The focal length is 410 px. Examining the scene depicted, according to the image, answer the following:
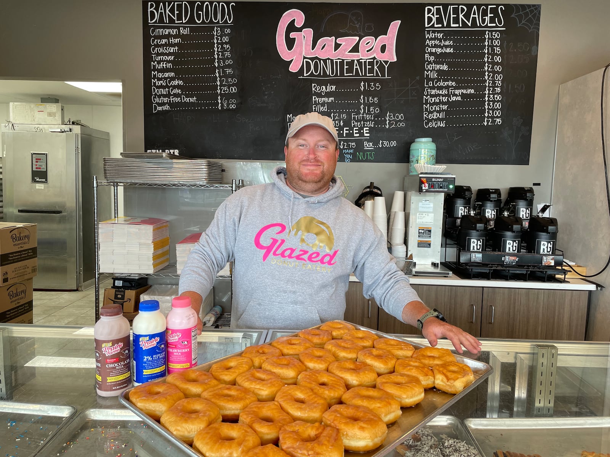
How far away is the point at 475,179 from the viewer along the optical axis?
3615 mm

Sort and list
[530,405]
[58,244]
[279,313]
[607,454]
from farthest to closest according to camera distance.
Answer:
[58,244] → [279,313] → [530,405] → [607,454]

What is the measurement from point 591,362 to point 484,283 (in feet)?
5.58

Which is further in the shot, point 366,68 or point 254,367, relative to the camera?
point 366,68

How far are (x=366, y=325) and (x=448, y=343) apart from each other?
1.79 meters

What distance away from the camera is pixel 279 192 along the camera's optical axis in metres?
2.01

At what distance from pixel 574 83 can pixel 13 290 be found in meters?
4.46

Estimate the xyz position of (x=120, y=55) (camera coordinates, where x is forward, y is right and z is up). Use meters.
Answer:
(3.69, -1.66, 1.56)

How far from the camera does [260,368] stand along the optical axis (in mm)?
1054

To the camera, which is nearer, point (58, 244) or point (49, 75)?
point (49, 75)

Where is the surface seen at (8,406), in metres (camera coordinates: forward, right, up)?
(0.99, -0.71, -0.43)

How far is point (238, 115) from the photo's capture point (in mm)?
3652

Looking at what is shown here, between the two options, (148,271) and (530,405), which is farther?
(148,271)

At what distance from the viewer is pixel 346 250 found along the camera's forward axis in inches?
73.8

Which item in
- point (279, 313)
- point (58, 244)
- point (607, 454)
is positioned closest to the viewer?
point (607, 454)

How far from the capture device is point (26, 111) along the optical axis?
6.12 meters

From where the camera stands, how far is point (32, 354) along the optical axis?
123 cm

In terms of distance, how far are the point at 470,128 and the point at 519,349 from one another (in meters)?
2.73

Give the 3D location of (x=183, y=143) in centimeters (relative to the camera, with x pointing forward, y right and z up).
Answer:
(368, -109, 77)

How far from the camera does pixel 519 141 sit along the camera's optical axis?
357 cm

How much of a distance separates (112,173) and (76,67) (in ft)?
4.19

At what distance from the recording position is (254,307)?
1.82 m

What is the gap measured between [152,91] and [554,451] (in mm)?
3792
